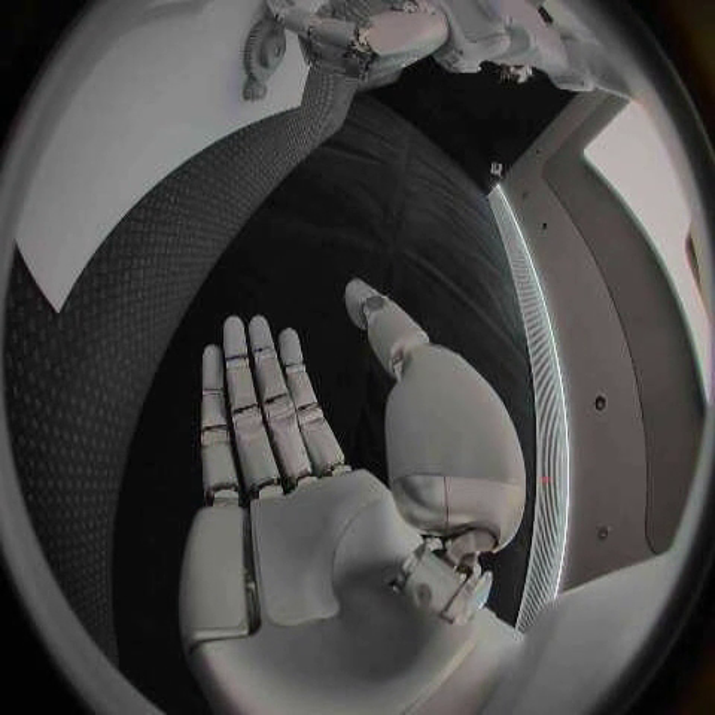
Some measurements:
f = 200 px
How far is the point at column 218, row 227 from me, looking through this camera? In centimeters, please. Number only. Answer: 20.8
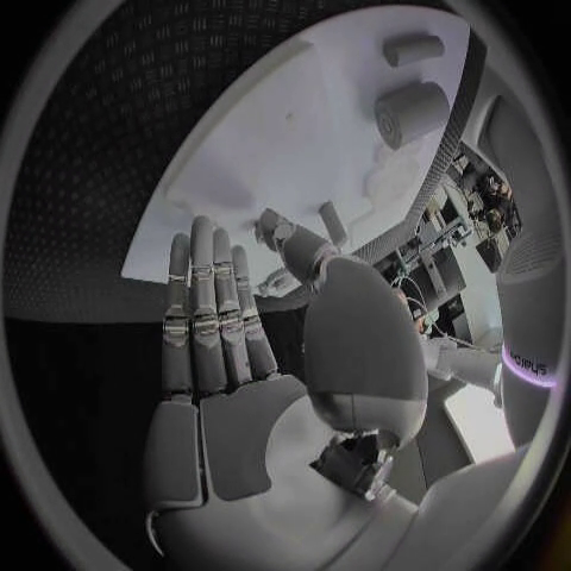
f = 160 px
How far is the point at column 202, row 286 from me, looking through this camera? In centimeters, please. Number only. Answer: 8.2
